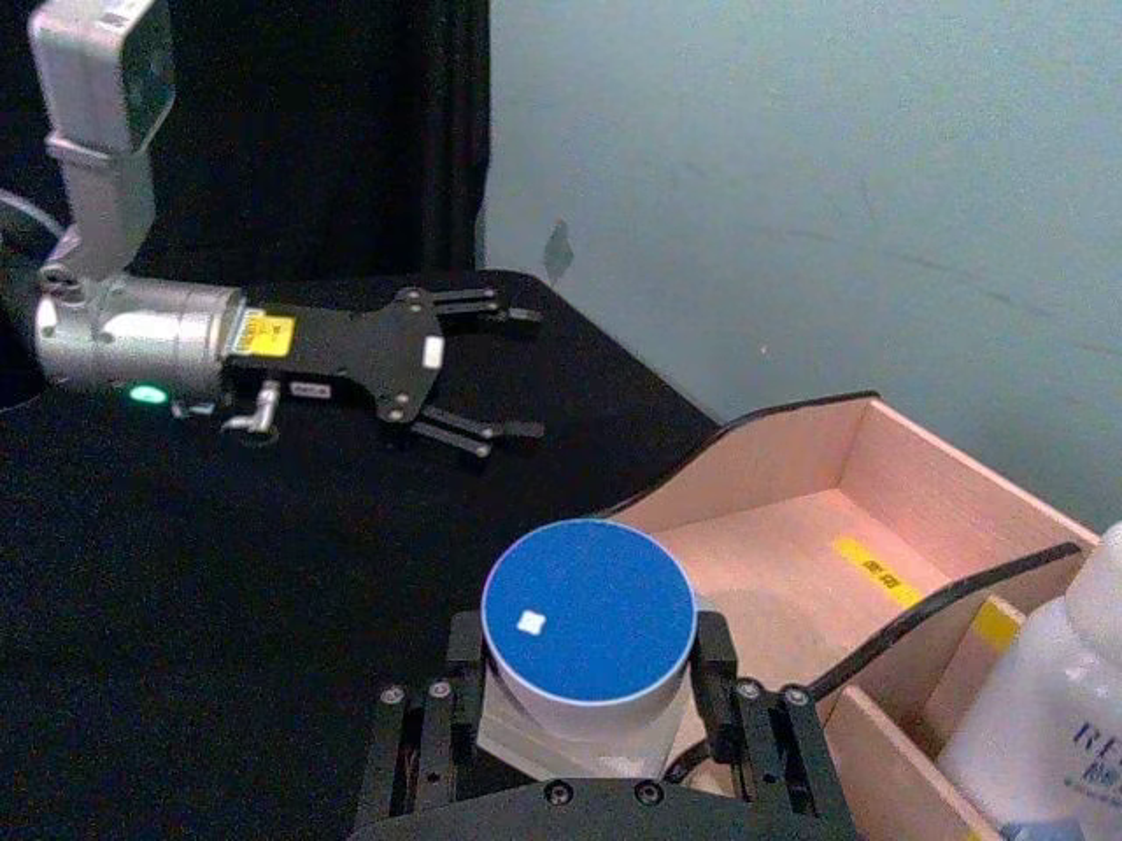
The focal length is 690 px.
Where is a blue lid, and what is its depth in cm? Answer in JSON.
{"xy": [589, 617], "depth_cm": 15.0}
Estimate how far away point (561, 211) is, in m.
0.773
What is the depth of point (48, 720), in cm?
29.9
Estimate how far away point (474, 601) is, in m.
0.381
